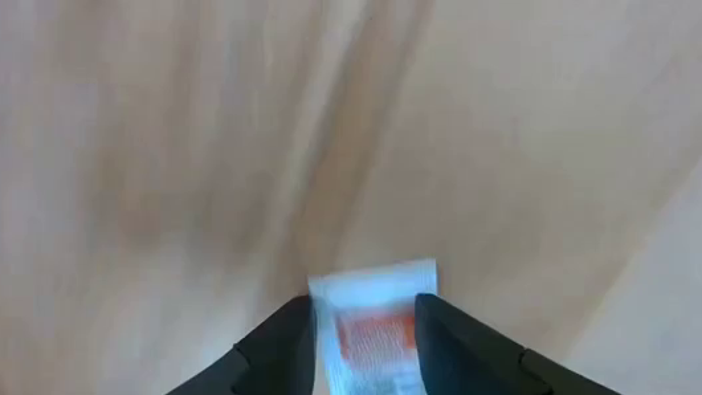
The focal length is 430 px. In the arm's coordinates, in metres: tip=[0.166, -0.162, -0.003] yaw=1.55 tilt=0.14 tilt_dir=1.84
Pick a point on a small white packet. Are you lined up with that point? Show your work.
Small white packet: pixel (363, 298)
Where the gripper would land: (373, 315)
Gap right in the image ≈ -0.004 m
Gap up in the image ≈ 0.007 m
Image right, in the arm's axes = (cos(yaw), sin(yaw)) = (cos(1.55), sin(1.55)) = (0.021, 1.000)
Image up, in the arm's axes = (-sin(yaw), cos(yaw)) = (-1.000, 0.021)
Move = gap right × image right + gap up × image up = -0.004 × (0.021, 1.000) + 0.007 × (-1.000, 0.021) = (-0.007, -0.004) m
Goal = tip + move = (0.166, -0.162) + (-0.007, -0.004) = (0.159, -0.166) m
Distance to move = √((-0.007)² + (-0.004)²) = 0.008 m
Lined up (within 0.02 m)? 0.008 < 0.02, so yes
